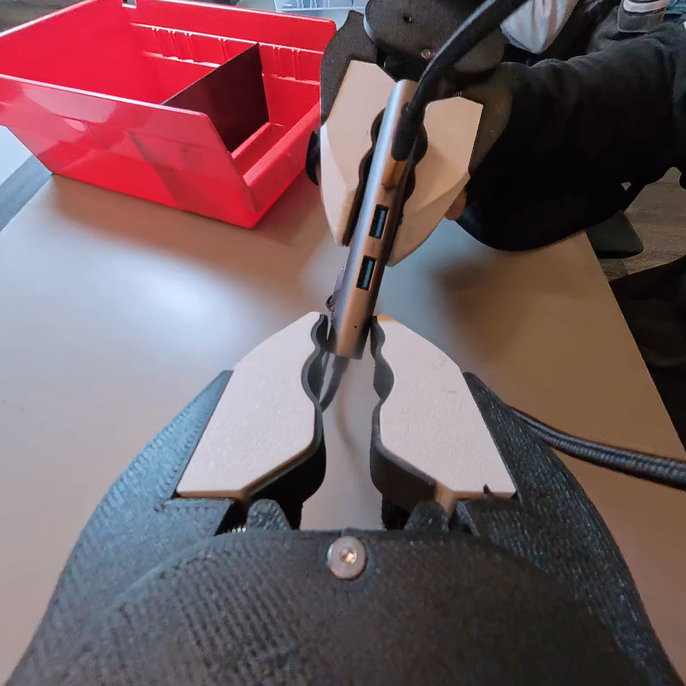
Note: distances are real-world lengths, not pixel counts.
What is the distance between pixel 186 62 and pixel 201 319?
36.2 cm

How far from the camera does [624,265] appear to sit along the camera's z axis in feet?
3.984

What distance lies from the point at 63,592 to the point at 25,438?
228 mm

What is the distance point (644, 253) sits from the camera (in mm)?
1250

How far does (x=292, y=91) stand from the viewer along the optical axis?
1.206 ft

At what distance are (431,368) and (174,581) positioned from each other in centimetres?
7.6

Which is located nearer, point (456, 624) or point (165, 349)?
point (456, 624)

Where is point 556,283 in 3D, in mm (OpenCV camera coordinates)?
(182, -50, 265)

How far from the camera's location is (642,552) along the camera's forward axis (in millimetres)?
168

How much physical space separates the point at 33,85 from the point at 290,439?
0.361m

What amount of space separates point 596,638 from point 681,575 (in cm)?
20.4

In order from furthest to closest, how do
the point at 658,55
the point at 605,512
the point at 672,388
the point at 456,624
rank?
the point at 658,55
the point at 672,388
the point at 605,512
the point at 456,624

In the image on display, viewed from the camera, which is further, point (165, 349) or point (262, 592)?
point (165, 349)

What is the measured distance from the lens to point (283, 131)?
397mm

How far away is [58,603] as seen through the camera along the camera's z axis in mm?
49

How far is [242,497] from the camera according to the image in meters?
0.063

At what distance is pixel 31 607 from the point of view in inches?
6.49

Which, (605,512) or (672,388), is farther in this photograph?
(672,388)

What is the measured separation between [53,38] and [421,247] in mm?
439

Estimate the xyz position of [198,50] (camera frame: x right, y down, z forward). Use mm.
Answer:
(-170, -348, 378)

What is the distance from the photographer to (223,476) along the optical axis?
0.218 feet

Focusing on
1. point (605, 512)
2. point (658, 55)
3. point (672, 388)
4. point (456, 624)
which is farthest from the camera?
point (658, 55)

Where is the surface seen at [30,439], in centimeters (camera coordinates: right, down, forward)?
(-20.0, 6.2, 20.9)
